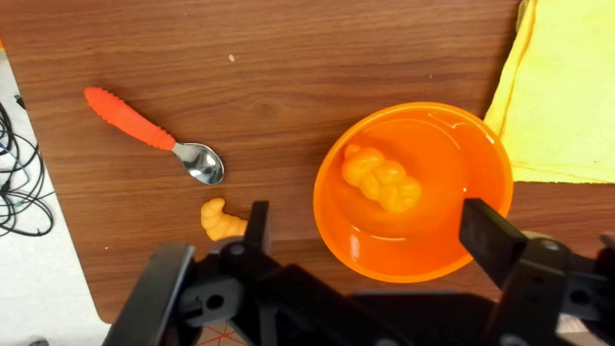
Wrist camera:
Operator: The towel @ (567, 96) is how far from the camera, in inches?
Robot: 11.7 inches.
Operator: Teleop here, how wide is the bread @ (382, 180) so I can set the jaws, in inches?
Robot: 1.6 inches.
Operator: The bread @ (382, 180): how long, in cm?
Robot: 8.0 centimeters.
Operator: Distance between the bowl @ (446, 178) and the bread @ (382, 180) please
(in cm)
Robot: 6.5 centimeters.
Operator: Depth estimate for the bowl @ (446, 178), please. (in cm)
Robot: 32.8 centimeters.
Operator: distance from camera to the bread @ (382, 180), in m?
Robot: 0.313 meters.
